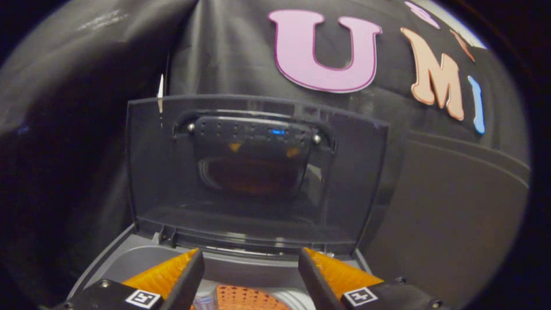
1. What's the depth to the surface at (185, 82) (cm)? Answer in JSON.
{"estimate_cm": 39}
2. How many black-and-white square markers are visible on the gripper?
There are two square markers on the gripper.
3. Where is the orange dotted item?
in the grey container
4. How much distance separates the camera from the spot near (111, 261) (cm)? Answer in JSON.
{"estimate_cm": 14}
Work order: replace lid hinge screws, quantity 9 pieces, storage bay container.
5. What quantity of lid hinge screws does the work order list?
9 pieces
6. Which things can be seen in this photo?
There are colourful letters, a raised dark see-through lid, a grey container, an orange dotted item and the gripper's fingers.
